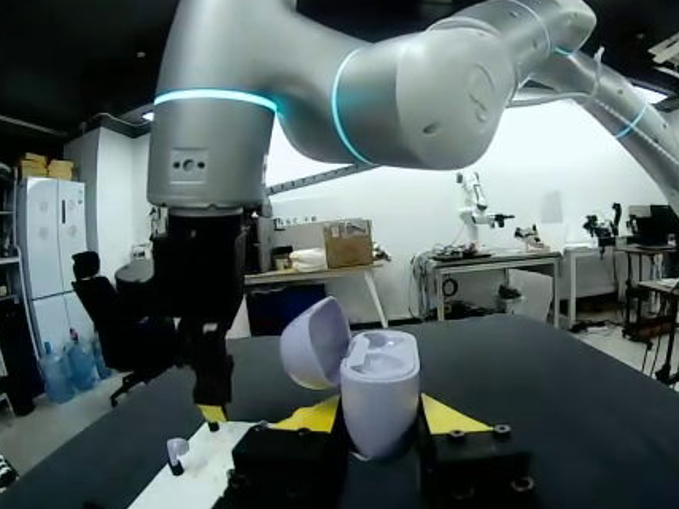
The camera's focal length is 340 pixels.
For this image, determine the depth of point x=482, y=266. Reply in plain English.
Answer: Depth: 208 cm.
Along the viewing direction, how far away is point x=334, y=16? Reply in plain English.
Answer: Roughly 263 cm from the viewpoint.
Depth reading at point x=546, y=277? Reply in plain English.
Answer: It's about 230 cm away.
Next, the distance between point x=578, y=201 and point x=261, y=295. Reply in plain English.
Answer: It's about 322 cm.
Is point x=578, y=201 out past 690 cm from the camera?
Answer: No
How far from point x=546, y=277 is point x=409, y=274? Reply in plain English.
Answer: Around 124 cm, point to point.
